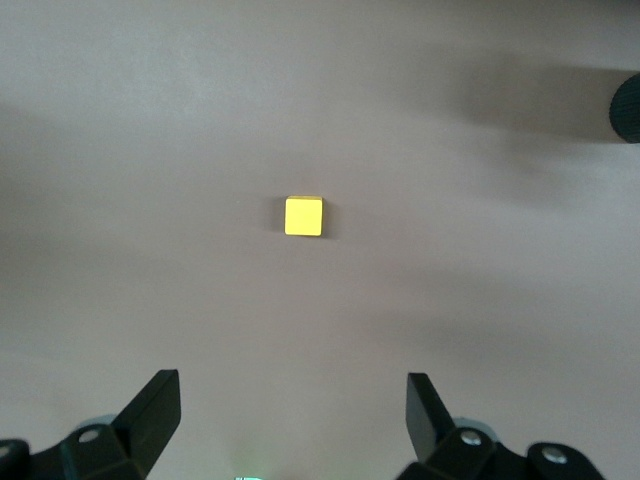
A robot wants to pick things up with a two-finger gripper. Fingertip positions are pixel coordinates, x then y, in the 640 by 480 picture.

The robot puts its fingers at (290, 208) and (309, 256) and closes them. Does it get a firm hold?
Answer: No

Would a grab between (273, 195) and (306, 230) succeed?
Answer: No

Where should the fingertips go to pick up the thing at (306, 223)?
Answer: [[281, 213], [330, 214]]

